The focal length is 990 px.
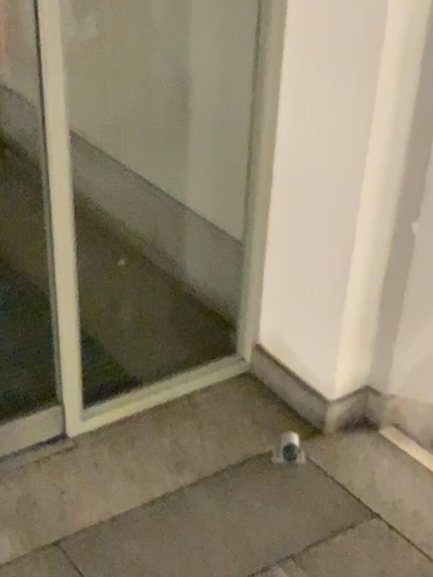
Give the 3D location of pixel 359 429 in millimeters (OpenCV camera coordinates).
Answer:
(413, 407, 2867)

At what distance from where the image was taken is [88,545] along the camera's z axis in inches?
94.7

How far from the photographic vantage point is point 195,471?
267 centimetres

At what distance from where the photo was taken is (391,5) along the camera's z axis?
2379mm

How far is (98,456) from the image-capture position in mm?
2695

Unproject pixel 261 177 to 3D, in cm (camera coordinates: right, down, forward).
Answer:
(12, -30, 278)

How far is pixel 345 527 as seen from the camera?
2513 millimetres

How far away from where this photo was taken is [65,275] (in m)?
2.60

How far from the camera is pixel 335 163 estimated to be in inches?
103

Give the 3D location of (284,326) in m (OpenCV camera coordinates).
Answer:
(0.20, 0.11, 2.89)

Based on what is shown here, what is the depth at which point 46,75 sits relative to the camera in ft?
7.70

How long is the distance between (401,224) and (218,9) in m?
0.89

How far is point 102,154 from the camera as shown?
392 centimetres
